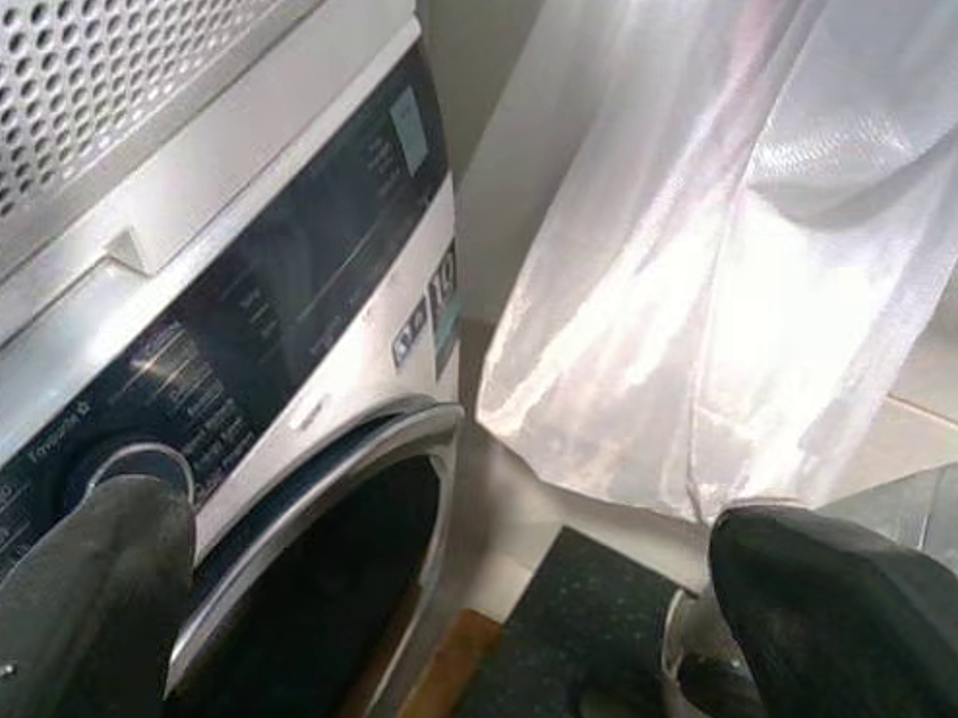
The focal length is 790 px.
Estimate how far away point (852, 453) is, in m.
0.472
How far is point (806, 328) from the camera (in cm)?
43.8
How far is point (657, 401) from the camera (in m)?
0.515
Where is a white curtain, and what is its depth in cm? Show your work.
Location: (722, 242)
Opposite edges: (582, 142), (930, 316)
Size in the image = sqrt((930 - 582)**2 + (316 - 142)**2) = 389 px
True size ~ 20.1 cm
Distance = focal length * true size / size in the image = 790 * 20.1 / 389 = 40.8 cm
